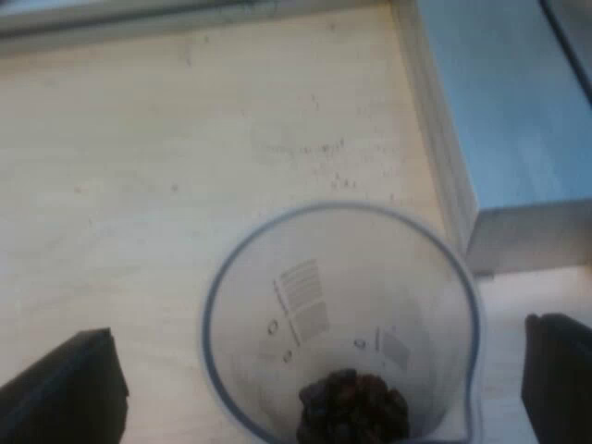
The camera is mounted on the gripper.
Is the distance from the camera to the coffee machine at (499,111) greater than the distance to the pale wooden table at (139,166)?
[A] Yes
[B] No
B
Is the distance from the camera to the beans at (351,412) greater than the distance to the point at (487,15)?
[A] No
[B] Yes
A
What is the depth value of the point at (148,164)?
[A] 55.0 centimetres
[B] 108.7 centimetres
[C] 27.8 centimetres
C
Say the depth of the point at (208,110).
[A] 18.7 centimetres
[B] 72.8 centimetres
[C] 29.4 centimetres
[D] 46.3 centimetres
C
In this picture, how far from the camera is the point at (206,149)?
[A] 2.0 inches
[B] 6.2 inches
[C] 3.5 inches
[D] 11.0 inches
D
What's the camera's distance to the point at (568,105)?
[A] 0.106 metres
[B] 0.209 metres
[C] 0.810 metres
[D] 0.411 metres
B
